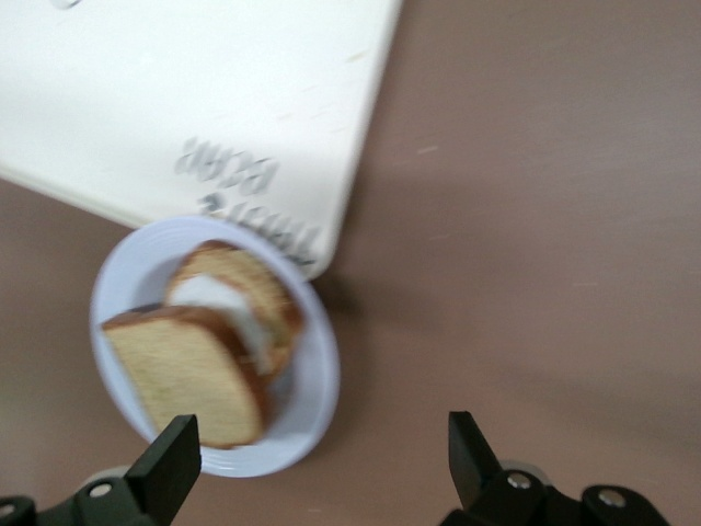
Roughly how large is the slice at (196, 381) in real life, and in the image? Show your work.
Actual size ≈ 11.0 cm
Endpoints: (158, 308), (231, 447)
Size in the image = √((231 − 158)² + (447 − 308)²) = 157 px
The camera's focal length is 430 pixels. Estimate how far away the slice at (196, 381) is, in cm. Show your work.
Depth = focal length × actual size / size in the image = 430 × 11.0 / 157 = 30.1 cm
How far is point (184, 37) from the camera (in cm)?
31.9
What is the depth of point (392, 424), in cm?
33.6
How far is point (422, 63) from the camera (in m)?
0.277
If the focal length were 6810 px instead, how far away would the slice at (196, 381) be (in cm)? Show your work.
Depth = focal length × actual size / size in the image = 6810 × 11.0 / 157 = 477.1 cm
